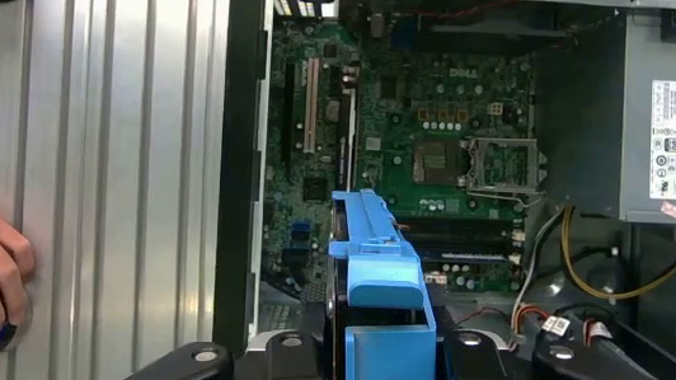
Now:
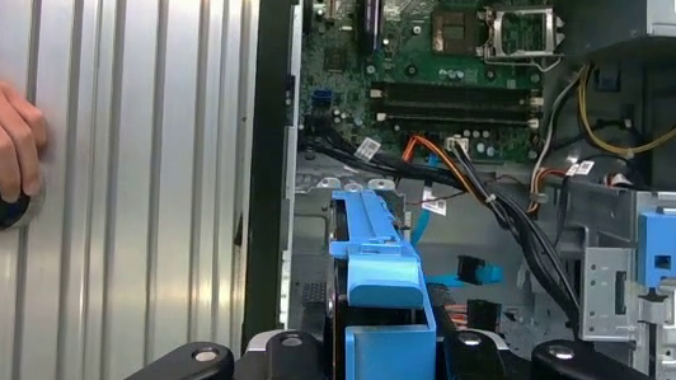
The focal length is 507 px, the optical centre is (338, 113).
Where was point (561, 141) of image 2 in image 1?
[544, 269]
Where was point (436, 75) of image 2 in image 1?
[417, 205]
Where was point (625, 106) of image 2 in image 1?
[614, 232]
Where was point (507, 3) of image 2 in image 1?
[491, 130]
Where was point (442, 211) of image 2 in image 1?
hidden
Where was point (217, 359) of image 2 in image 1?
on the gripper
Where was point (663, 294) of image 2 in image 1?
out of view
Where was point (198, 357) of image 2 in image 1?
on the gripper
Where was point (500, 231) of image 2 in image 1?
hidden
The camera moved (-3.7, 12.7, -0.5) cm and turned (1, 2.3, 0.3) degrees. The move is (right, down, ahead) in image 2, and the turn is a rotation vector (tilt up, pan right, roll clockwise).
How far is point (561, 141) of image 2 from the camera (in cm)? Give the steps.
Match in image 1: (544, 269)
Lens distortion: small
Corrected for the turn = (544, 269) rotated by (-1, -2.3, -0.3) degrees = (523, 275)
Parallax in y = 275 - 141 = 134 px
Pixels from centre = 275 - 113 = 162 px
Depth = (focal length × move down - pixels from centre × move ahead) / parallax = (507 × 12.7 - 162 × (-0.5)) / 134 = (6438.9 - (-81)) / 134 = 6519.9 / 134 = 48.7 cm
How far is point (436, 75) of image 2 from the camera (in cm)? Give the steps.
Match in image 1: (417, 205)
Lens distortion: small
Corrected for the turn = (417, 205) rotated by (-1, -2.3, -0.3) degrees = (397, 213)
Parallax in y = 213 - 75 = 138 px
Pixels from centre = 213 - 113 = 100 px
Depth = (focal length × move down - pixels from centre × move ahead) / parallax = (507 × 12.7 - 100 × (-0.5)) / 138 = (6438.9 - (-50)) / 138 = 6488.9 / 138 = 47.0 cm
